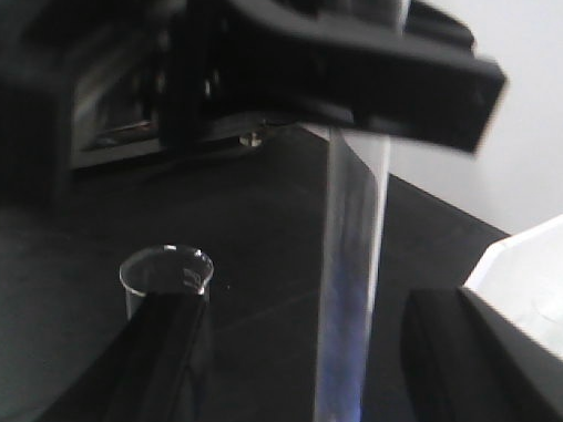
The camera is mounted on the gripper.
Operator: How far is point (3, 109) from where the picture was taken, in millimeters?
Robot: 76
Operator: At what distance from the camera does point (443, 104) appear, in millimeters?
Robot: 107
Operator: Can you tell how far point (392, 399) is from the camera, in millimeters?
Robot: 516
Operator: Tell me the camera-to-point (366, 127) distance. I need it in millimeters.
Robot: 113
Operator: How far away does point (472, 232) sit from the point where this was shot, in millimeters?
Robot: 809
